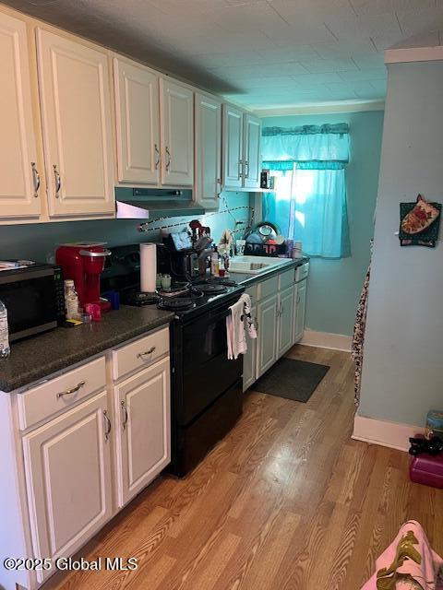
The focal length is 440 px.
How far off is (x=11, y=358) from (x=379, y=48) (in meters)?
2.38

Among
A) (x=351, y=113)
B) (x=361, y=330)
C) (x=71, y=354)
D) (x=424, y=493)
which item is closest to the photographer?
(x=71, y=354)

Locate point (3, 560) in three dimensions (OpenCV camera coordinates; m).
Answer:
(-0.79, 0.97, 1.62)

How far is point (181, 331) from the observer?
86.8 inches

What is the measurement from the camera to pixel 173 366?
2.25 meters

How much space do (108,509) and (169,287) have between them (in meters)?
1.29

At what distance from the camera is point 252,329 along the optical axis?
2.92 meters

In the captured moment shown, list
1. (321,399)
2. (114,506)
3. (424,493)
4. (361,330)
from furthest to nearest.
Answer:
(321,399) → (361,330) → (424,493) → (114,506)

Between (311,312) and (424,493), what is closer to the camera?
(424,493)

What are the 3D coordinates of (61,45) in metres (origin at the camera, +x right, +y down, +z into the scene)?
(-0.65, -1.02, 1.81)

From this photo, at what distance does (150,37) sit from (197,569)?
2508 millimetres

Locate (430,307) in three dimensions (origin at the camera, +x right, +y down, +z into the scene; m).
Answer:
(1.21, 0.07, 2.57)

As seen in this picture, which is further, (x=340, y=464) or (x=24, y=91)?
(x=340, y=464)

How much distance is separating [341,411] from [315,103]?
8.82 ft

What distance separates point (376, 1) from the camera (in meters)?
1.81

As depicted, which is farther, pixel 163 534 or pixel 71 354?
pixel 163 534

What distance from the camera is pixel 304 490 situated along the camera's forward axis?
2355mm

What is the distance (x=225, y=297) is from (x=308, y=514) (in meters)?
1.22

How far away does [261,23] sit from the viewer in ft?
6.73

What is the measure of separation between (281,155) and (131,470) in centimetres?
326

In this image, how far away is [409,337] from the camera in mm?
2650

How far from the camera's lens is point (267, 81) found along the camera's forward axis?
3.12 m

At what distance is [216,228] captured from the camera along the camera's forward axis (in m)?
4.01
